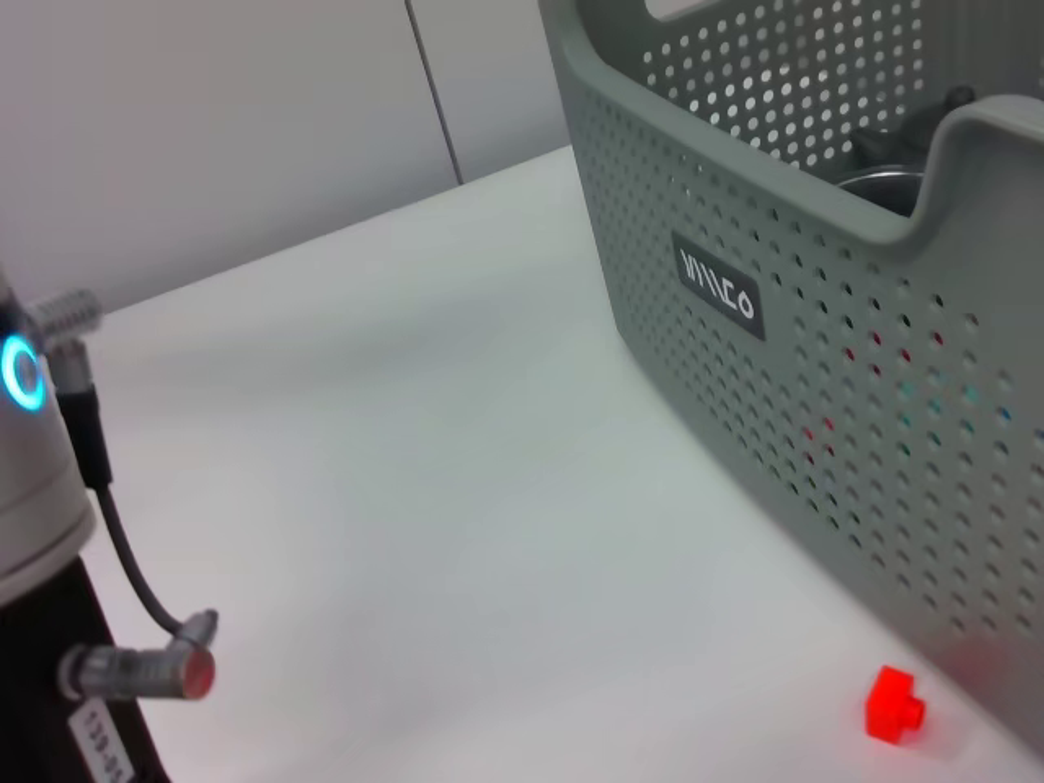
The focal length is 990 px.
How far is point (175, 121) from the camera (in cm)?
62.5
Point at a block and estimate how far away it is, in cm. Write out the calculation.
Pixel: (896, 703)
Endpoints: (885, 740), (908, 672)
Apparent size = √((908 − 885)² + (740 − 672)²) = 72 px
Real size ≈ 2.1 cm
Depth = focal length × real size / apparent size = 990 × 2.1 / 72 = 28.9 cm
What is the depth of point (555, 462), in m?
0.426
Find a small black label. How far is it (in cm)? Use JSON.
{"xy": [716, 300], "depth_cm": 32.1}
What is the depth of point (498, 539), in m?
0.397
